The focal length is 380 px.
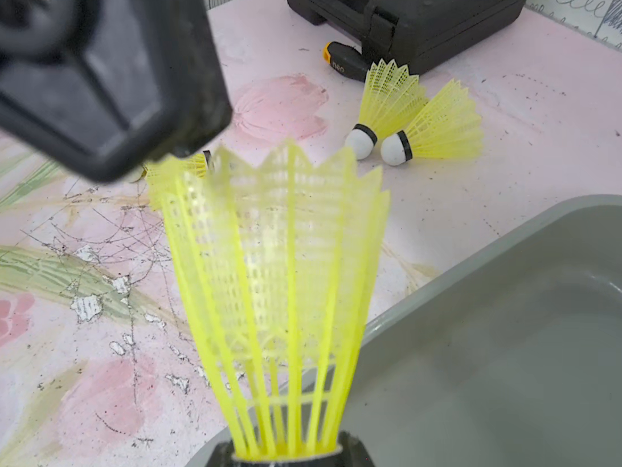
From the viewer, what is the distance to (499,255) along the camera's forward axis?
0.23m

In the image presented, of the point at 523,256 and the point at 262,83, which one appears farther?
the point at 262,83

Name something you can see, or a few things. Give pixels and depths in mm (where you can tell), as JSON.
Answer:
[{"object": "held shuttlecock", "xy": [273, 288]}, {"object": "storage box", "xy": [570, 384], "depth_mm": 247}, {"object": "floral mat", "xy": [25, 337], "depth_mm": 282}]

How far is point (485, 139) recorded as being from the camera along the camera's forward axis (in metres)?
0.38

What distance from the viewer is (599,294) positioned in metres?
0.28

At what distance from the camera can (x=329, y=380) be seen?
8.7 centimetres

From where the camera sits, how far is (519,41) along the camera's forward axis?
1.507 ft

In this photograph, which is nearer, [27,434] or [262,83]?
[27,434]

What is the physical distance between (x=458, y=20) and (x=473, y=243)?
230 mm

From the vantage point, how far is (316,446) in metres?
0.08

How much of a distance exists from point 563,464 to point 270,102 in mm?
377

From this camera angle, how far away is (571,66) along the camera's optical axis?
42.9 cm

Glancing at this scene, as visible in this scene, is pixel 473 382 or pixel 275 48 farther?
pixel 275 48

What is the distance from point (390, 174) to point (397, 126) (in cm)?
4.1

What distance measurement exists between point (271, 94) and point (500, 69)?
24.9 centimetres

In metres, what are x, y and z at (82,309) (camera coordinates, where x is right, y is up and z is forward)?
(-0.185, -0.057, 0.294)

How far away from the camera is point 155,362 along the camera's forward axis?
268 millimetres

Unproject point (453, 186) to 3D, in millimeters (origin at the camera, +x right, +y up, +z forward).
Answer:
(123, 38, 346)
